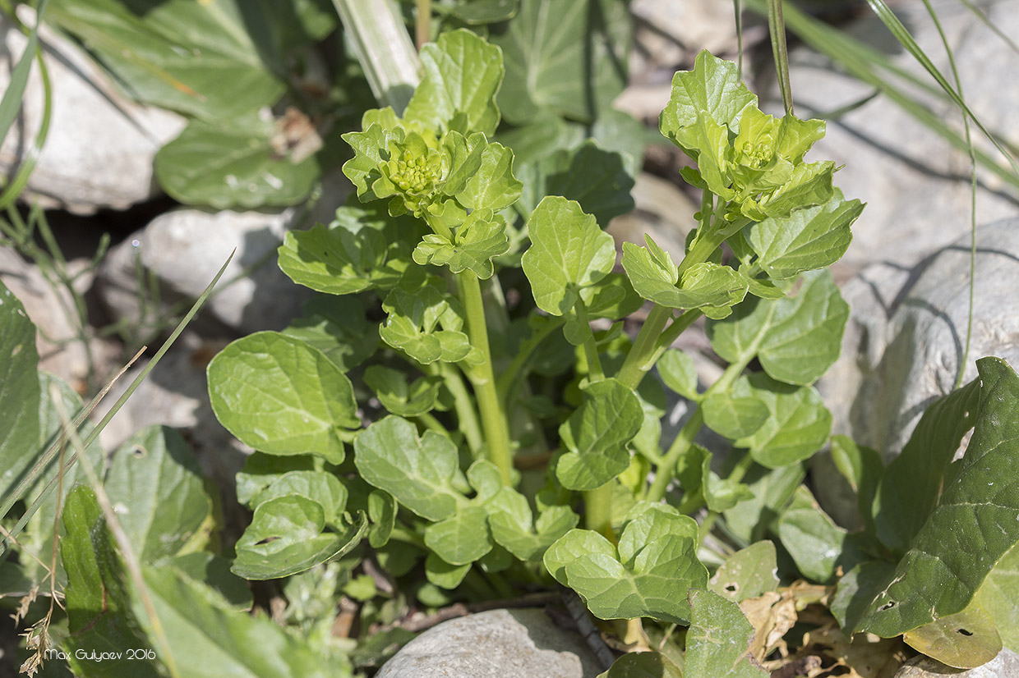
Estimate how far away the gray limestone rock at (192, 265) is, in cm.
98.6
